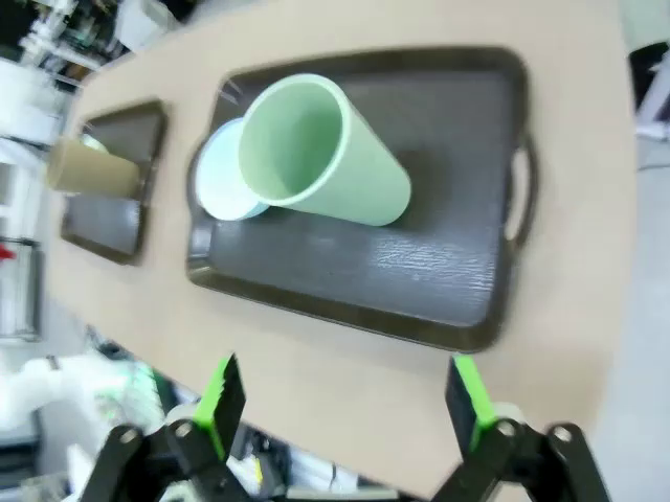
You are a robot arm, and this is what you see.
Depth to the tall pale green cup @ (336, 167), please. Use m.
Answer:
0.213
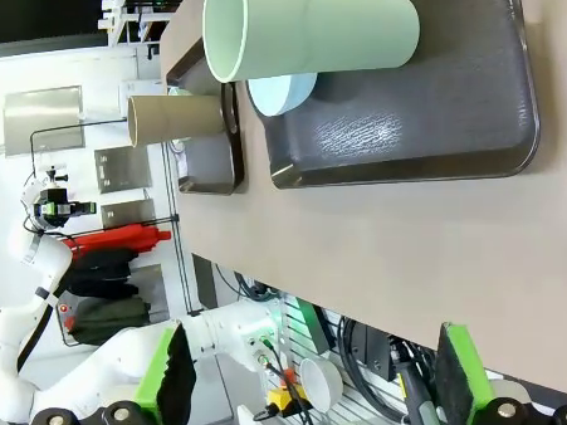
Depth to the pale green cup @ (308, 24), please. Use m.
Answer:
0.288
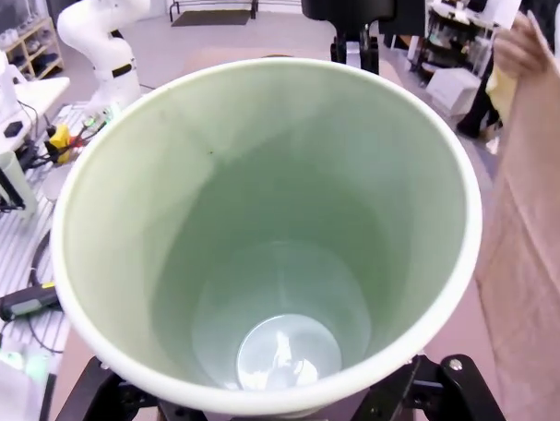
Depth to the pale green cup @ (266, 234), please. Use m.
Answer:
0.164
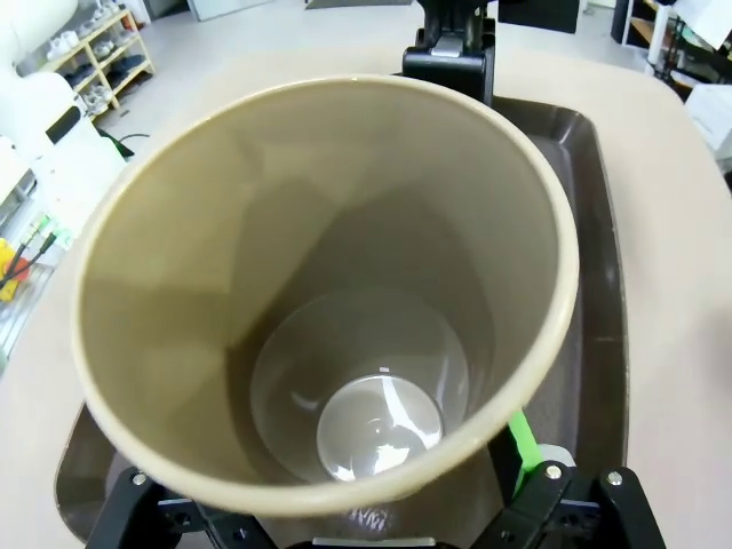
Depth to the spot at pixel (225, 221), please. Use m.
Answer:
0.132
